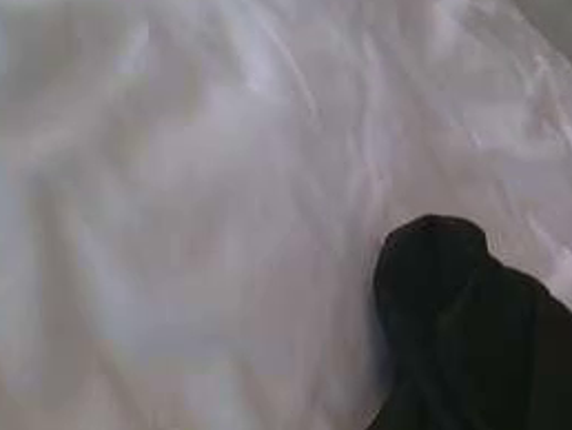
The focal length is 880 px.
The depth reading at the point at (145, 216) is 23.8 centimetres.
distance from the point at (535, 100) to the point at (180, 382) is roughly 72.9 centimetres
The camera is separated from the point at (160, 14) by 31.0 centimetres.
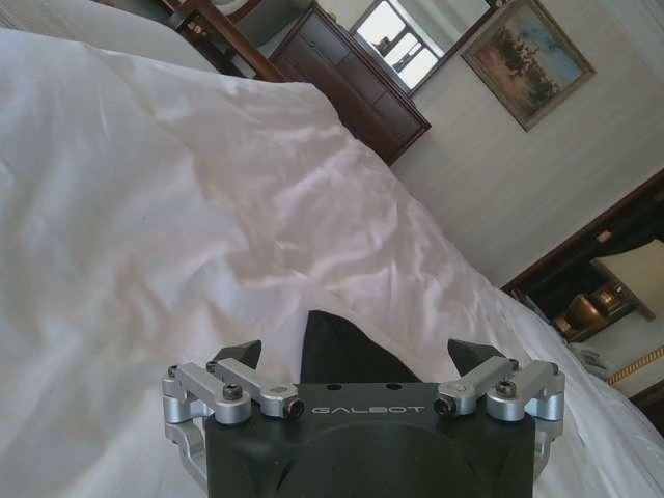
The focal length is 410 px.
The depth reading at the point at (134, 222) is 30.3 centimetres.
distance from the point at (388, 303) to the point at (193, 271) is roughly 32.2 centimetres
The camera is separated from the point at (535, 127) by 323.6 centimetres.
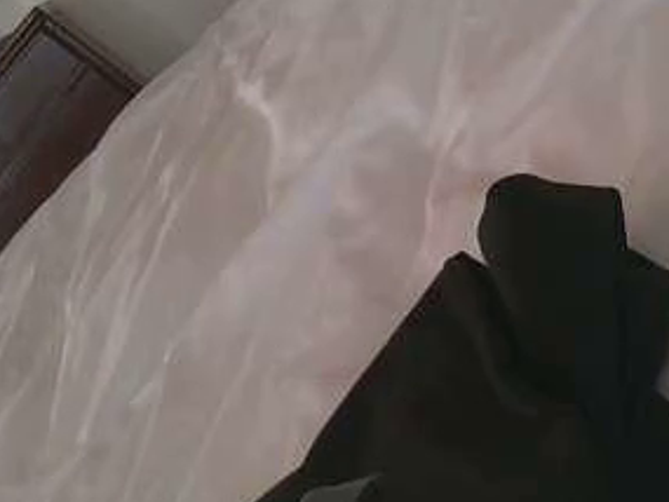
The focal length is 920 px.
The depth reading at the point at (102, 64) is 312.3 centimetres.
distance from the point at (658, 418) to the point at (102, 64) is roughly 306.2 centimetres
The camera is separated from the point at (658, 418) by 24.1 centimetres.
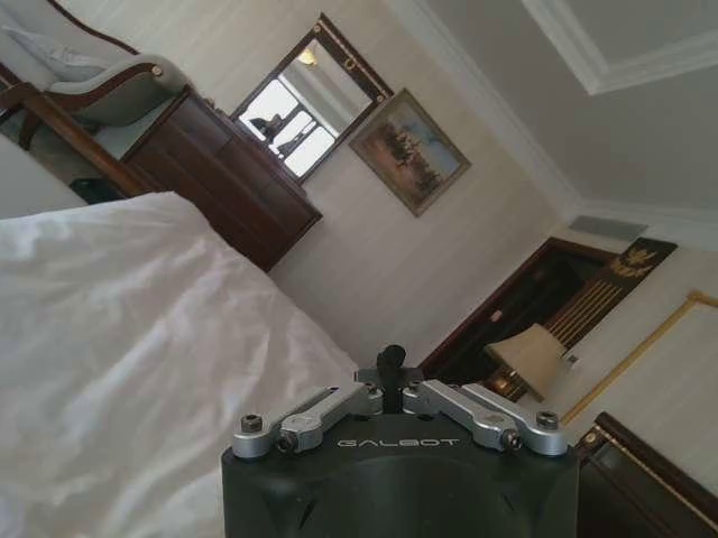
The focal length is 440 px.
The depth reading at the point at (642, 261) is 273.7 centimetres.
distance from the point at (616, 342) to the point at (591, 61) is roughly 160.2 centimetres
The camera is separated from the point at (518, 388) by 262.4 centimetres.
